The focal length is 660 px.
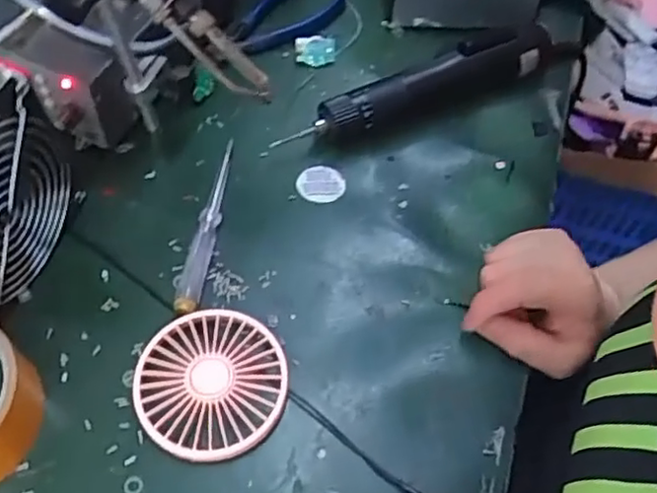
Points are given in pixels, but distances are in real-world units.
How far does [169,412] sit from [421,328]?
0.161 meters

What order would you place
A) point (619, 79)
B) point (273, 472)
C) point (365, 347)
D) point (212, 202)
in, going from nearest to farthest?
point (273, 472) < point (365, 347) < point (212, 202) < point (619, 79)

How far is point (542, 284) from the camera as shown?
0.387 meters

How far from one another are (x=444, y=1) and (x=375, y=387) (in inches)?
12.99

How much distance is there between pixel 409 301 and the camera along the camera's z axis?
427 millimetres

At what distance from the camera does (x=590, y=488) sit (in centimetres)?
29.2

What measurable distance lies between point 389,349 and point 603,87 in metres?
0.681

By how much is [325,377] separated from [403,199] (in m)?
0.147

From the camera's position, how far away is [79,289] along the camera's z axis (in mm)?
423

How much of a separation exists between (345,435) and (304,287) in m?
0.099

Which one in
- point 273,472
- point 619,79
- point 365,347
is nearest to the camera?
point 273,472

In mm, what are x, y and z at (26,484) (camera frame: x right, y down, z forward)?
(-165, 130, 359)

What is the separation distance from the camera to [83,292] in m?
0.422

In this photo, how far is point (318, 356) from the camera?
1.329 ft

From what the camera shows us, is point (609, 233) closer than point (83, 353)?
No

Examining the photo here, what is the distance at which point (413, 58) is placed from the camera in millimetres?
549

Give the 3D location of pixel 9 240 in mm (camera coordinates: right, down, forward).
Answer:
(-188, -4, 387)

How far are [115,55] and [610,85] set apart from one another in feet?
2.423

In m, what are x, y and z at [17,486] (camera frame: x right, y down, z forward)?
(-0.169, 0.131, 0.358)

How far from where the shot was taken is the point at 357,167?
486 mm

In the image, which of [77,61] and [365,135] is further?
[365,135]

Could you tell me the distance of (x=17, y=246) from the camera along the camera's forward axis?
39.4 centimetres
